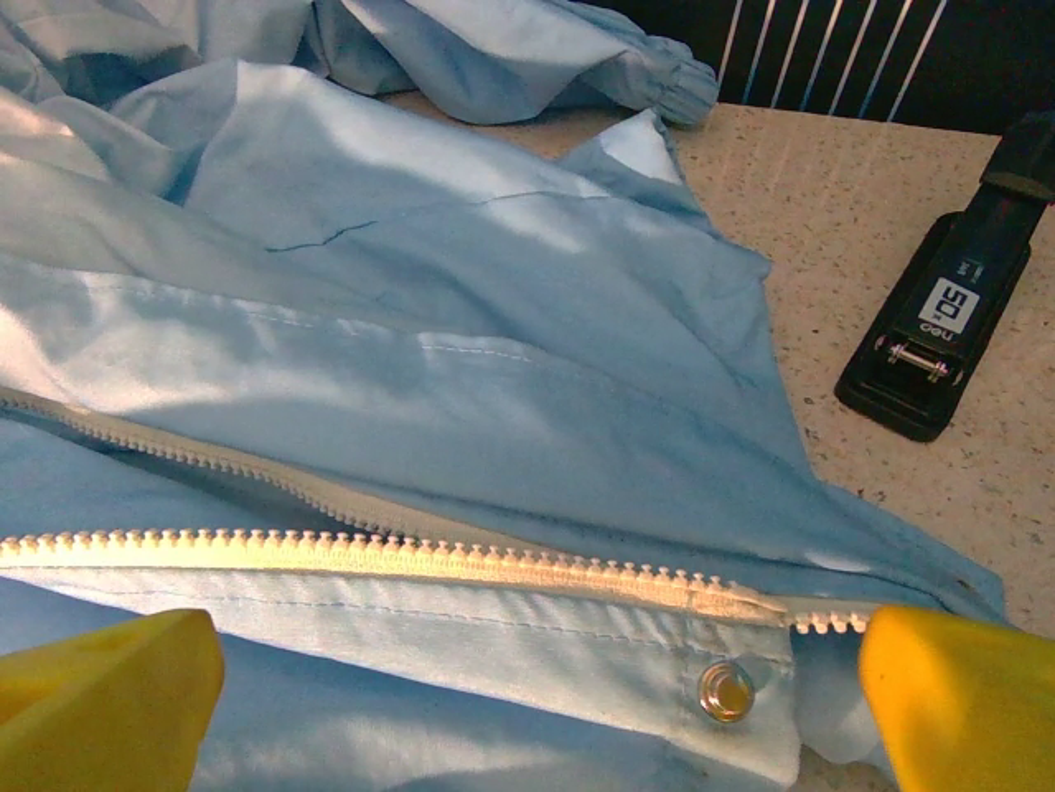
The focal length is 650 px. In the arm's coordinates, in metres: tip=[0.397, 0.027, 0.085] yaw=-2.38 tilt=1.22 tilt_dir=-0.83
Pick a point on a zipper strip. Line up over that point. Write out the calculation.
Zipper strip: at (503, 560)
Going straight down, the gripper lands at: (520, 765)
Gap right in the picture ≈ -0.006 m
Gap up in the picture ≈ 0.029 m
Picture right, in the arm's axes = (cos(yaw), sin(yaw)) = (cos(-2.38), sin(-2.38)) = (-0.724, -0.690)
Picture up, in the arm's axes = (-sin(yaw), cos(yaw)) = (0.690, -0.724)
Move = gap right × picture right + gap up × picture up = -0.006 × (-0.724, -0.690) + 0.029 × (0.690, -0.724) = (0.024, -0.017) m
New position = tip + move = (0.397, 0.027) + (0.024, -0.017) = (0.421, 0.010) m
Distance to move = √(0.024² + (-0.017)²) = 0.029 m
Lined up to begin with (within 0.02 m)? 0.029 ≥ 0.02, so no
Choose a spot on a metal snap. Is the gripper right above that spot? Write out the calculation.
Metal snap: at (727, 688)
Going straight down, the gripper lands at: (520, 765)
Gap right in the picture ≈ 0.039 m
Gap up in the picture ≈ 0.007 m
Picture right, in the arm's axes = (cos(yaw), sin(yaw)) = (cos(-2.38), sin(-2.38)) = (-0.724, -0.690)
Picture up, in the arm's axes = (-sin(yaw), cos(yaw)) = (0.690, -0.724)
Move = gap right × picture right + gap up × picture up = 0.039 × (-0.724, -0.690) + 0.007 × (0.690, -0.724) = (-0.023, -0.032) m
New position = tip + move = (0.397, 0.027) + (-0.023, -0.032) = (0.374, -0.005) m
Distance to move = √((-0.023)² + (-0.032)²) = 0.039 m
Lined up (within 0.02 m)? 0.039 ≥ 0.02, so no
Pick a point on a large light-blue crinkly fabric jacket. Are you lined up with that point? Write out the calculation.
Large light-blue crinkly fabric jacket: at (320, 312)
Going straight down, the gripper lands at: (520, 765)
Gap right in the picture ≈ -0.060 m
Gap up in the picture ≈ 0.107 m
Picture right, in the arm's axes = (cos(yaw), sin(yaw)) = (cos(-2.38), sin(-2.38)) = (-0.724, -0.690)
Picture up, in the arm's axes = (-sin(yaw), cos(yaw)) = (0.690, -0.724)
Move = gap right × picture right + gap up × picture up = -0.060 × (-0.724, -0.690) + 0.107 × (0.690, -0.724) = (0.117, -0.036) m
New position = tip + move = (0.397, 0.027) + (0.117, -0.036) = (0.514, -0.009) m
Distance to move = √(0.117² + (-0.036)²) = 0.122 m
Lined up (within 0.02 m)? 0.122 ≥ 0.02, so no
